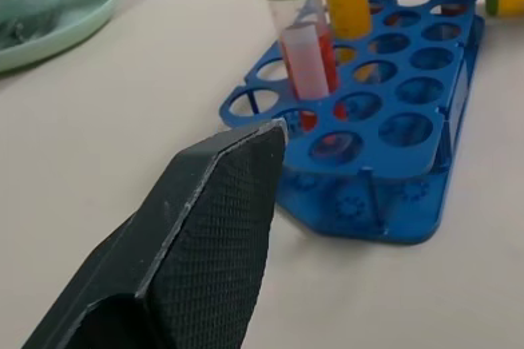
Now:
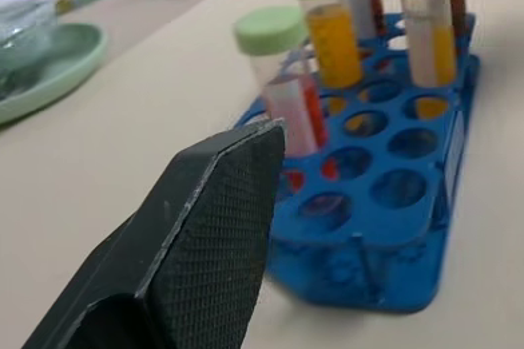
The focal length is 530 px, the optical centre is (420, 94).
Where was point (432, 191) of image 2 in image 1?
[436, 134]
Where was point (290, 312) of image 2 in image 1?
[301, 241]
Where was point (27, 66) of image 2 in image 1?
[43, 12]
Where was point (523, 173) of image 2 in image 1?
[522, 125]
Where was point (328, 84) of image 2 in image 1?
[339, 36]
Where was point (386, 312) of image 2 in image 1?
[391, 243]
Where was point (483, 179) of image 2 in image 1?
[484, 130]
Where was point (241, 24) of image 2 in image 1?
out of view
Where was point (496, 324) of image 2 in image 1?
[492, 255]
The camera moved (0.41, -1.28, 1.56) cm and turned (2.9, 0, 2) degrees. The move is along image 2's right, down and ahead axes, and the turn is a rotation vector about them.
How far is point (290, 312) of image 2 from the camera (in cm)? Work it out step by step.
Match in image 1: (301, 241)
Lens distortion: small
With the camera's turn undone = (301, 241) rotated by (-2.9, 0, -2) degrees = (305, 274)
Shift in y = 274 - 312 = -38 px
Pixels from centre = 274 - 94 = 180 px
Depth = (focal length * move down - pixels from centre * move ahead) / shift = (530 * (-1.28) - 180 * 1.56) / (-38) = (-678.4 - 280.8) / (-38) = -959.2 / (-38) = 25.2 cm
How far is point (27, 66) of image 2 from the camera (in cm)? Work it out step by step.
Match in image 1: (43, 12)
Lens distortion: too large to triangulate
Estimated depth ≈ 47.0 cm
